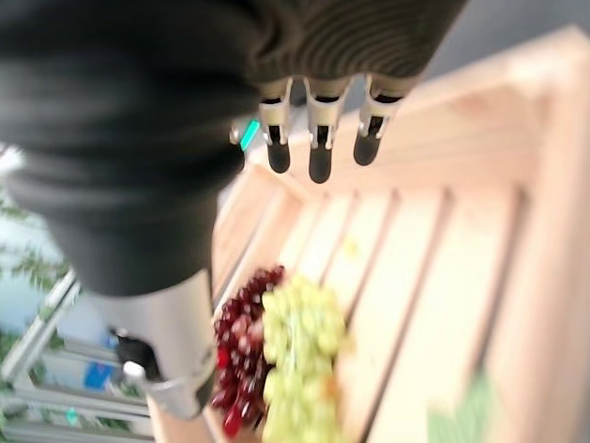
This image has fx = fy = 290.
Judge whether the surface at (x=216, y=141) lies more than 3 centimeters away from the camera. (yes/no)
Yes
Which one is more distant from the lens: the surface at (x=378, y=379) or the surface at (x=291, y=261)?
The surface at (x=291, y=261)
i need the depth for the surface at (x=99, y=250)
Roughly is fine.
7 centimeters
Is the surface at (x=491, y=93) further back in the scene than the surface at (x=62, y=240)? (yes/no)
Yes
Looking at this photo, what's the depth of the surface at (x=449, y=206)? Roughly is fine.
34 centimeters
For the log: distance between the surface at (x=216, y=141) and the surface at (x=378, y=379)? Roughly is fine.
31 centimeters
